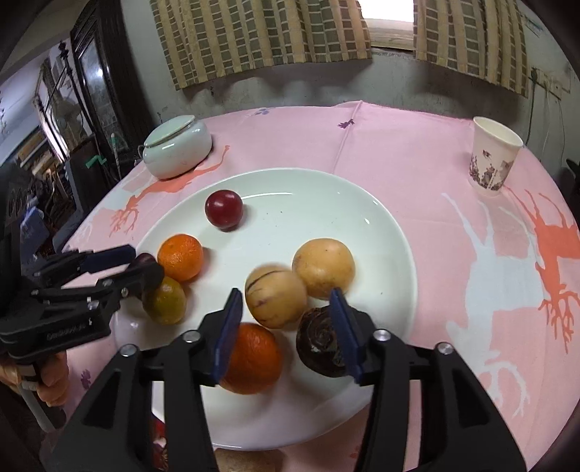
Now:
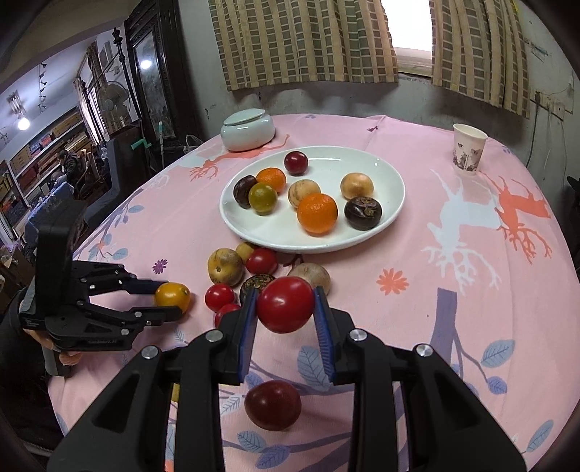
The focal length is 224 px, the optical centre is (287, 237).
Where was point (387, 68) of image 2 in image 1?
[357, 42]
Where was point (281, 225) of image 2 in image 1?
hidden
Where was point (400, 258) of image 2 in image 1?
hidden
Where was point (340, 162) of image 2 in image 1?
[297, 197]
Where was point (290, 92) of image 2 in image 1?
[245, 81]
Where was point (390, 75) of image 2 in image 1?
[361, 51]
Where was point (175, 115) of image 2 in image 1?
[125, 125]
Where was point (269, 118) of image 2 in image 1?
[201, 126]
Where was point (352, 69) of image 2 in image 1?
[315, 46]
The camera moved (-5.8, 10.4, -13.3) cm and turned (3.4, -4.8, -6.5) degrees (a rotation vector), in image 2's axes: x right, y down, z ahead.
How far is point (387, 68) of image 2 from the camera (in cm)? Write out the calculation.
Match in image 1: (357, 42)
Lens distortion: too large to triangulate
Estimated depth: about 66.6 cm
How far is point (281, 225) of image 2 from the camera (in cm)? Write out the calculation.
Match in image 1: hidden, so can't triangulate
Estimated depth: about 28.1 cm
